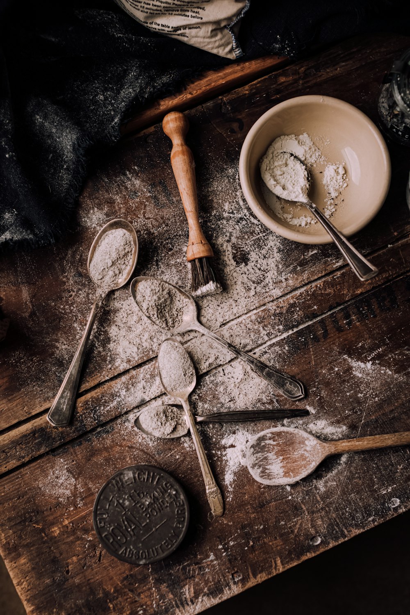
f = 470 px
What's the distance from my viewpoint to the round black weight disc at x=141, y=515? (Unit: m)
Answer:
0.373 m
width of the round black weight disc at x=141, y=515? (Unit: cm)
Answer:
7.6 cm
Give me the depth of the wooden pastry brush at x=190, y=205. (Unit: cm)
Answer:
38.2 cm
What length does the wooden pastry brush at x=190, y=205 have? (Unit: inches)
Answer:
6.0 in
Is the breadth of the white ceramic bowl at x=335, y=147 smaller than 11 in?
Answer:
yes
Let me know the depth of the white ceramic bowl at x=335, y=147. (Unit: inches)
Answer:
15.4 in
